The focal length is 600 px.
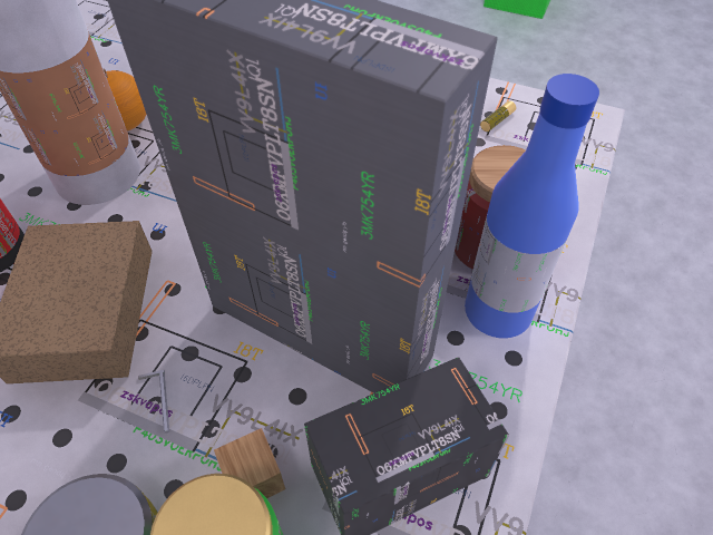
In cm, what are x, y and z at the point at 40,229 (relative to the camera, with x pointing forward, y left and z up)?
(53.0, 28.0, 3.4)

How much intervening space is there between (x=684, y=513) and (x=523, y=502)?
3.106ft

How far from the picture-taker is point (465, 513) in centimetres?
42.5

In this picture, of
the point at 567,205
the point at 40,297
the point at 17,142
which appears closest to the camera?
the point at 567,205

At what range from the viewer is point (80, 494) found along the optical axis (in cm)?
40.0

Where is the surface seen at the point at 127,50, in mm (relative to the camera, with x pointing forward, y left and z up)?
(330, 126, 120)

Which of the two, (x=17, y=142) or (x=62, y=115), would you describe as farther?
(x=17, y=142)

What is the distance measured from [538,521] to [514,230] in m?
0.935

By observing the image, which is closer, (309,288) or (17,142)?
(309,288)

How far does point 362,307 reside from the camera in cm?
39.3

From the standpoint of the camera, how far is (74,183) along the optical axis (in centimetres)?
58.5

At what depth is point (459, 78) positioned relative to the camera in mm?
250

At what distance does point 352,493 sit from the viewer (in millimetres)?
357

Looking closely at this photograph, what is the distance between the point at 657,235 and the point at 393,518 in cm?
143.6

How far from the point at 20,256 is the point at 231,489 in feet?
1.009

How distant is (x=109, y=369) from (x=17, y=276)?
114mm

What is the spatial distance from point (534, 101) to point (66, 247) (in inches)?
20.94

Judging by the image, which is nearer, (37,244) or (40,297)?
(40,297)

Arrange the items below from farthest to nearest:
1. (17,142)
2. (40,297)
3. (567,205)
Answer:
(17,142) > (40,297) > (567,205)

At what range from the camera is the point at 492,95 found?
2.355 feet

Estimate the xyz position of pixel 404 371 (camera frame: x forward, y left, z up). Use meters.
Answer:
(0.426, -0.034, -0.074)

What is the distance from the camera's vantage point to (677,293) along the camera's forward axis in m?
1.477

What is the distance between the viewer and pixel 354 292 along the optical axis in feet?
1.262
